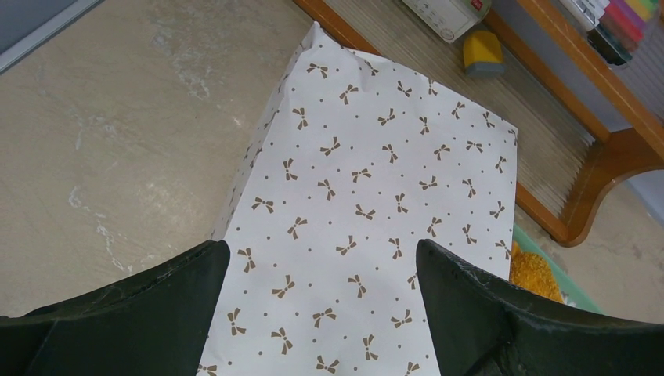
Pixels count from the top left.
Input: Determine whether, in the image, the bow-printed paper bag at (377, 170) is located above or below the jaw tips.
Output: Above.
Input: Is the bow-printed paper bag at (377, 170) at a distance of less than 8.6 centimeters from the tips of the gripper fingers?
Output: No.
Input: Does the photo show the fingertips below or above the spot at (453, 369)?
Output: Above.
